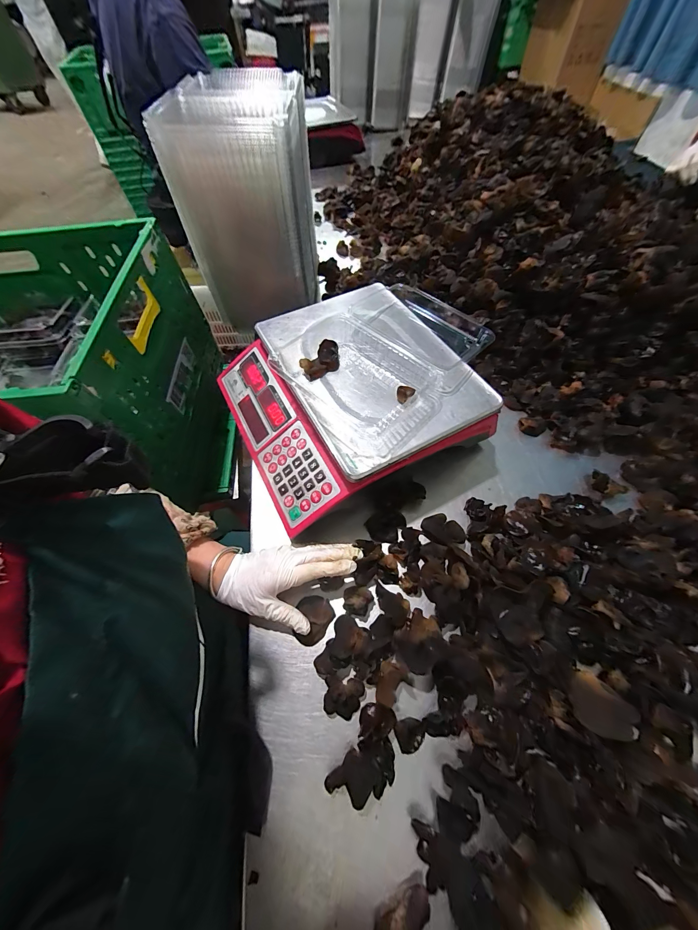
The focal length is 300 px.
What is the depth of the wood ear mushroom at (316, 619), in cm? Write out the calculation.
Opposite edges: (311, 595), (311, 646)
True size ~ 5.8 cm
Size in the image = 646 - 595 = 51 px
Distance from the camera = focal length * true size / size in the image = 300 * 5.8 / 51 = 34.1 cm
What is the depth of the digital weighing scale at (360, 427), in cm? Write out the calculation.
Opposite edges: (250, 454), (490, 333)
True size ~ 38.6 cm
Size in the image = sqrt((490 - 250)**2 + (454 - 333)**2) = 269 px
Distance from the camera = focal length * true size / size in the image = 300 * 38.6 / 269 = 43.0 cm
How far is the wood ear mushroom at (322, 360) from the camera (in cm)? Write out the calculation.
Opposite edges: (299, 365), (338, 347)
True size ~ 5.7 cm
Size in the image = sqrt((338 - 299)**2 + (365 - 347)**2) = 43 px
Distance from the camera = focal length * true size / size in the image = 300 * 5.7 / 43 = 39.8 cm
